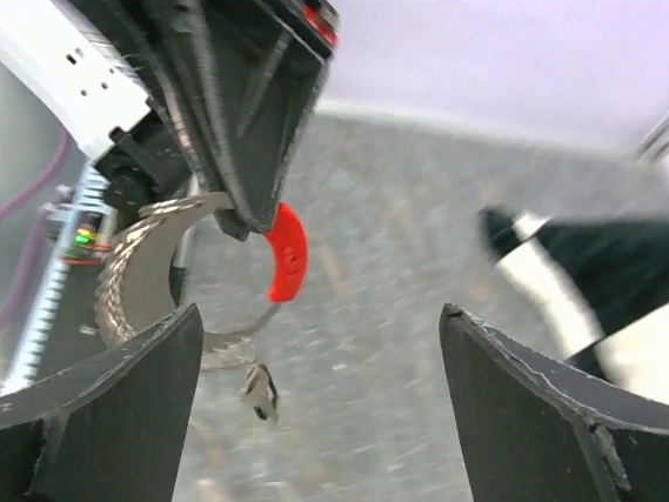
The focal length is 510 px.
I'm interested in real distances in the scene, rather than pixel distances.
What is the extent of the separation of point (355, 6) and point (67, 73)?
408 millimetres

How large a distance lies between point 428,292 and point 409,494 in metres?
0.22

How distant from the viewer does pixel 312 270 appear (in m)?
0.56

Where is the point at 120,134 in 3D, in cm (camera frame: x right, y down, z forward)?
(-17.3, -9.4, 40.8)

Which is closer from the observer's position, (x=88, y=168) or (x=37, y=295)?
(x=37, y=295)

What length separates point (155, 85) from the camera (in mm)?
195

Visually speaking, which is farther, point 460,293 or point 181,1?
point 460,293

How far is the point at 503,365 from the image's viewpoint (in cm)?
9.9

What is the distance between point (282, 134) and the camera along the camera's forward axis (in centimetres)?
21.1

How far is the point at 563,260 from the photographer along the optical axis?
1.838ft

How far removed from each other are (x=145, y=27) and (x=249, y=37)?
0.04 metres

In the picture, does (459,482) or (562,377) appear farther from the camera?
(459,482)

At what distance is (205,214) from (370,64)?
2.016ft

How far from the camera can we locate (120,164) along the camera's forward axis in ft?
1.37

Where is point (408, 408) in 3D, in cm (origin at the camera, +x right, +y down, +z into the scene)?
(7.3, 15.4, 49.7)

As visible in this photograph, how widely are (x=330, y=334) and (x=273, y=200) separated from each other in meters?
0.34

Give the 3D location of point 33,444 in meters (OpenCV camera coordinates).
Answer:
(-0.038, 0.025, 0.063)

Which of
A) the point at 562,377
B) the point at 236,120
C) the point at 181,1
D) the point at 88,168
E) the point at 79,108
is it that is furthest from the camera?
the point at 88,168

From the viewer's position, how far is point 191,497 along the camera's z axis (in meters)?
0.41

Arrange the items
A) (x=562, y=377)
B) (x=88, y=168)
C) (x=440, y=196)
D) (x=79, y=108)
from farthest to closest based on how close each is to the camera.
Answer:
(x=440, y=196) → (x=88, y=168) → (x=79, y=108) → (x=562, y=377)

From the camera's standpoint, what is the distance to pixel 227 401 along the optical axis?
0.46 meters

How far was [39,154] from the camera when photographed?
22.25 inches

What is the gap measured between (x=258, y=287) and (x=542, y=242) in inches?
12.88
